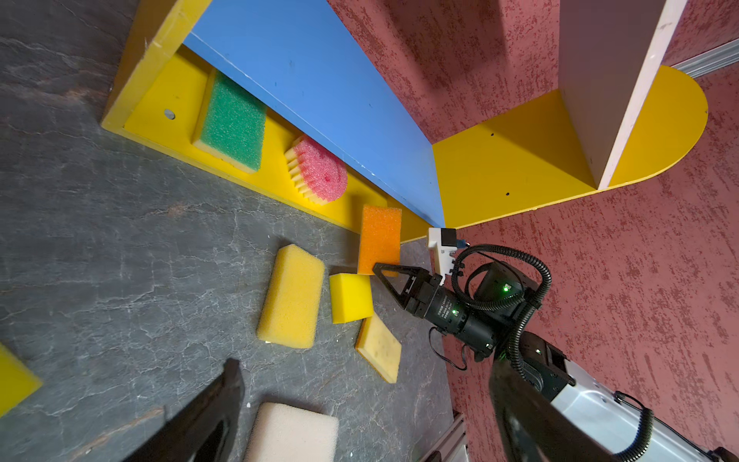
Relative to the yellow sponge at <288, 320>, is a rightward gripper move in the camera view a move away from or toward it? Away from
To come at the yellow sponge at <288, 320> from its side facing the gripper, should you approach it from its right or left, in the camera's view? Right
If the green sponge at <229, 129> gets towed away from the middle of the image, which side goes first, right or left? Left
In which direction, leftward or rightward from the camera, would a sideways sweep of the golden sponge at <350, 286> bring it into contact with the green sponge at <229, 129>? Leftward
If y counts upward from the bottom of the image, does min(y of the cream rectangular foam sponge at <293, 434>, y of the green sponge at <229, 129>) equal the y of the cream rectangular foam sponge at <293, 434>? Yes
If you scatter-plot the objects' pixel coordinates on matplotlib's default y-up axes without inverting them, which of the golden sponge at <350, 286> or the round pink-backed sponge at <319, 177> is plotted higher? The golden sponge
